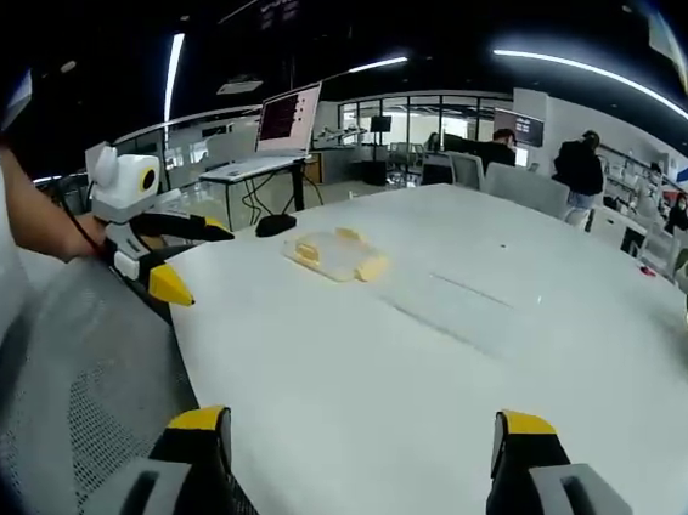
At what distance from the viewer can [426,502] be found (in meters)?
0.108

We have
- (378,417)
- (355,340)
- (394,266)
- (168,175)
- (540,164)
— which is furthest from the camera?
(168,175)

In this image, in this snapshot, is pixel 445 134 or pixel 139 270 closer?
pixel 139 270

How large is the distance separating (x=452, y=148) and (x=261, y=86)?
13.911 ft

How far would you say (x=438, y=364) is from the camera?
22.9cm

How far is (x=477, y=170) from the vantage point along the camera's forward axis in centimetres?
120.5

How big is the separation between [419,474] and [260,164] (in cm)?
77.8

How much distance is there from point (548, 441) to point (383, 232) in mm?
519

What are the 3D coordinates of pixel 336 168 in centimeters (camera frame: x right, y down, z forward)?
(-17.2, -180.1, 492.9)

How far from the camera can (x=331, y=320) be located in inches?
11.80

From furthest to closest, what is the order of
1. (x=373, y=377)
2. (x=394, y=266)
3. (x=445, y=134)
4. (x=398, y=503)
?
(x=445, y=134) → (x=394, y=266) → (x=373, y=377) → (x=398, y=503)

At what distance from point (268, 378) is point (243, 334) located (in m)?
0.078

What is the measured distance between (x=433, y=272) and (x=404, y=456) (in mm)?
296

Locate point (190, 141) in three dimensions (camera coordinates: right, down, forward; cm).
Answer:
(-339.6, -267.2, 452.1)

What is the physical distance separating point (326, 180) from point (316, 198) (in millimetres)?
1071

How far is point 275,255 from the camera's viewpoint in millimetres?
469

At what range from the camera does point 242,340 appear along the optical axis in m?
0.270

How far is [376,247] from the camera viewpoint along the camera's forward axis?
483 mm

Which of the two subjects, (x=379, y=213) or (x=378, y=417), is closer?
(x=378, y=417)

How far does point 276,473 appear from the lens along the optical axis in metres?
0.135

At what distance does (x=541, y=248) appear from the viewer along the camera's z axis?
0.499 meters

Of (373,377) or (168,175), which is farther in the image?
(168,175)

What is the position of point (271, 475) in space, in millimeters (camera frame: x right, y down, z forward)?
(-58, 159, 133)
